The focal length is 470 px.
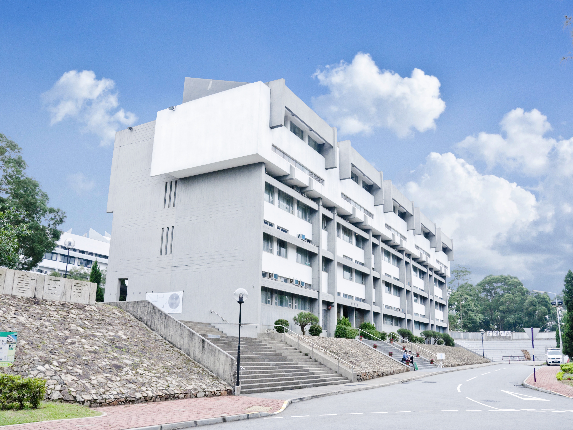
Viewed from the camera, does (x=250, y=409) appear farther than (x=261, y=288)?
No

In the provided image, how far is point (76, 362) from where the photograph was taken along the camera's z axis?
15.8m

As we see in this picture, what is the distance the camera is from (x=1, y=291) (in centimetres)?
1852

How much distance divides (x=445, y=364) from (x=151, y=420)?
4133cm

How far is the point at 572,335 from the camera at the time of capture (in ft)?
149

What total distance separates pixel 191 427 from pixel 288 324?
68.6 feet

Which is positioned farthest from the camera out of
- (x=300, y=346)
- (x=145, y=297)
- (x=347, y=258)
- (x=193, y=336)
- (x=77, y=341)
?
(x=347, y=258)

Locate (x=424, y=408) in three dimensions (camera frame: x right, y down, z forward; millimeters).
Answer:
(4685, 6555, 15754)

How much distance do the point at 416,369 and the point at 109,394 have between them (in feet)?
97.6

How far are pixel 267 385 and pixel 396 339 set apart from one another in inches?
1287

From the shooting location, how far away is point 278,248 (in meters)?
36.6

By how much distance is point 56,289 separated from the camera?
20.8 m

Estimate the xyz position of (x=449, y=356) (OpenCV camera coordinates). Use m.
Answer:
(18.87, 16.40, 53.79)

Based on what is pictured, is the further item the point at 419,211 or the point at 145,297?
the point at 419,211

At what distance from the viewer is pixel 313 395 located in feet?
64.7

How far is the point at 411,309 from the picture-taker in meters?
63.1

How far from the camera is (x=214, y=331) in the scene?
90.3 ft

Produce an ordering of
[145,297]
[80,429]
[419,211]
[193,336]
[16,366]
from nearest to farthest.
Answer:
[80,429]
[16,366]
[193,336]
[145,297]
[419,211]

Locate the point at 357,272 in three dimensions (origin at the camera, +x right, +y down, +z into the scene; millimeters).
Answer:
(7747, 6201, 50586)

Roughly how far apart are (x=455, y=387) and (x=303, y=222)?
19.1 m

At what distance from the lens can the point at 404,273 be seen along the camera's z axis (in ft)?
204

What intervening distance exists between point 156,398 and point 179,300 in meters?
19.5

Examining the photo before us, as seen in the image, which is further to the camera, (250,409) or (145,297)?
(145,297)
